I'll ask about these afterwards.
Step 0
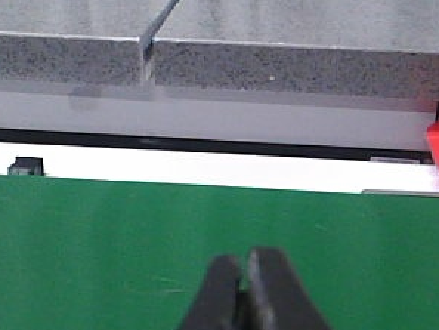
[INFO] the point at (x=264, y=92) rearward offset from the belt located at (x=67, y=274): 22.7 centimetres
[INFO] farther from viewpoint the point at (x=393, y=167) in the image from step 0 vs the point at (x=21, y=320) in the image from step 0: The point at (x=393, y=167) in the image from step 0
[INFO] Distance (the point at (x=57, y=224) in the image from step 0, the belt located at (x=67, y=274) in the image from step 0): 4.1 centimetres
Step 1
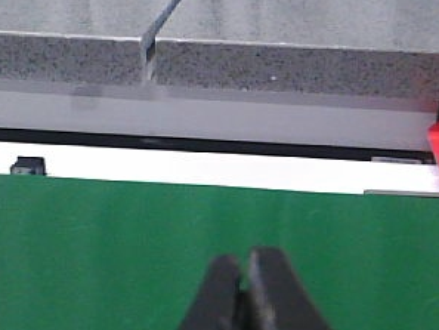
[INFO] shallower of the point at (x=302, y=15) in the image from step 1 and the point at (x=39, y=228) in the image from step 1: The point at (x=39, y=228) in the image from step 1
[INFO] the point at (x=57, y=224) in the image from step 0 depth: 36.3 centimetres
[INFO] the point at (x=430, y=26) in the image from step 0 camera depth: 57.0 centimetres
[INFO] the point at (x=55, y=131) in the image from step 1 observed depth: 60.2 centimetres
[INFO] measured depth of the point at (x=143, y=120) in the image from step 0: 58.6 centimetres
